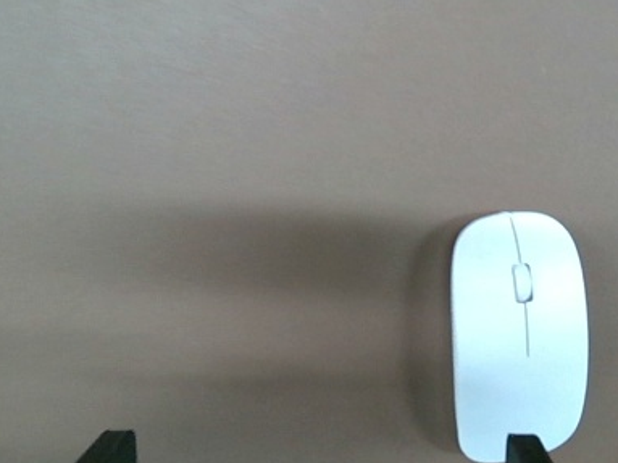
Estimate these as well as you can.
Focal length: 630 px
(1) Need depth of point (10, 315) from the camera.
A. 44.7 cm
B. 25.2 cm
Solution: B
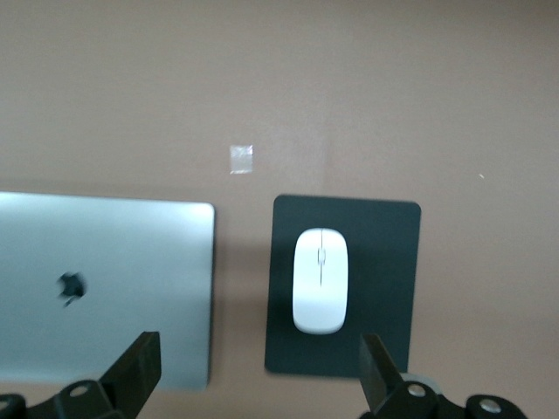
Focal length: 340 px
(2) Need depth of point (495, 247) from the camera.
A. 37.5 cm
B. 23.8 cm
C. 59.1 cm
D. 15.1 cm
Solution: A
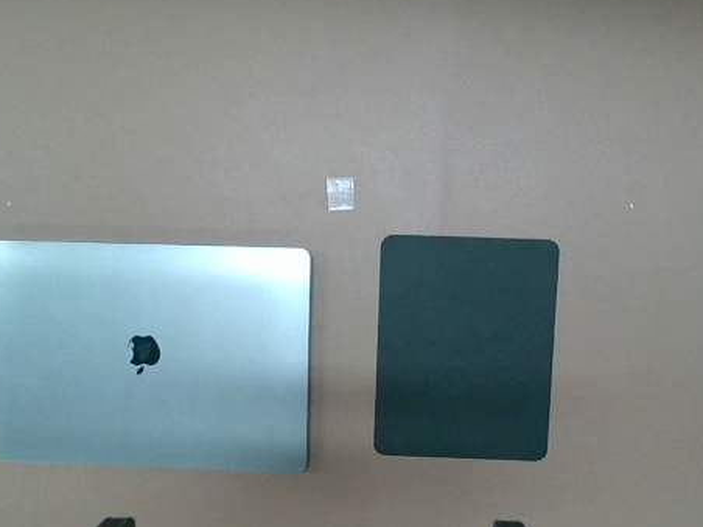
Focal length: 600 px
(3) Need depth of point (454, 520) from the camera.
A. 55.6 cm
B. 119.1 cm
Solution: A
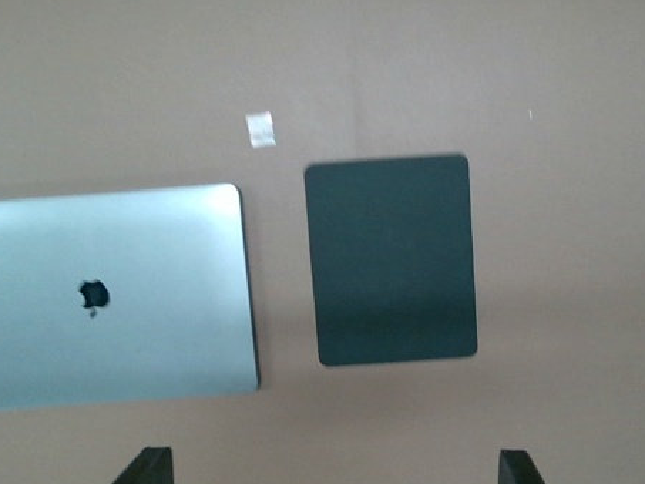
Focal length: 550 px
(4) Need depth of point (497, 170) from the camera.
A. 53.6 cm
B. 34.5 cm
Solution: A
